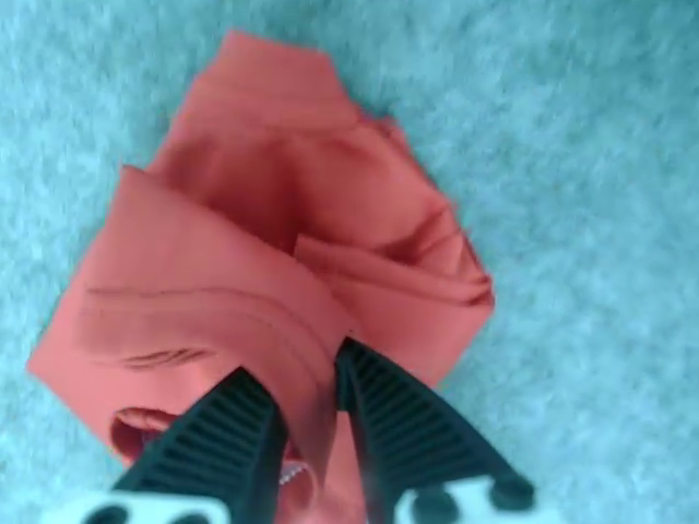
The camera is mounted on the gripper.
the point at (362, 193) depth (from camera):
171 mm
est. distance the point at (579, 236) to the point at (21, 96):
225 mm
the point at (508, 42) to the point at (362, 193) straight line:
75 mm
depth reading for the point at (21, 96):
197 mm
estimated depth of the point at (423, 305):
172 mm
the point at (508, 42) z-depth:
176 mm
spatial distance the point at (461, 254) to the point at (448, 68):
68 mm
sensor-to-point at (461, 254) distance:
172 mm
